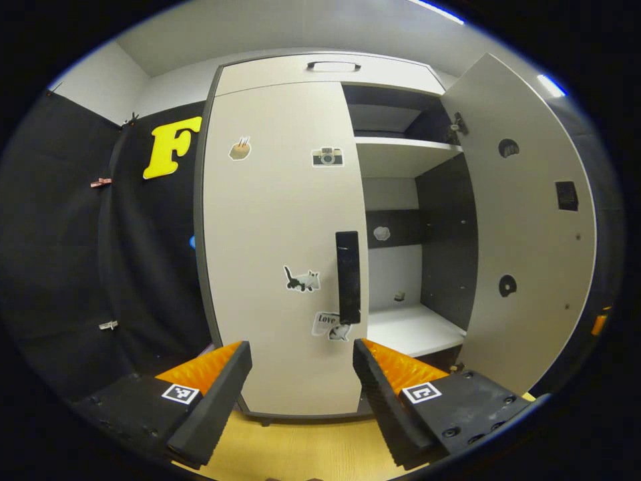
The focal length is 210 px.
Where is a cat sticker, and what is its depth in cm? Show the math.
Location: (306, 281)
Endpoints: (286, 277), (319, 283)
Size in pixels = √((319 - 286)² + (283 - 277)²) = 34 px
Actual size ≈ 4.9 cm
Distance from the camera = focal length × actual size / size in pixels = 210 × 4.9 / 34 = 30.3 cm
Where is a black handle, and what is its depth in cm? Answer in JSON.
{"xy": [345, 238], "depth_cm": 26.8}
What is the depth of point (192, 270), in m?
0.735
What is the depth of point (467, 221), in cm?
34.8
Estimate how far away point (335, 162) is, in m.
0.304
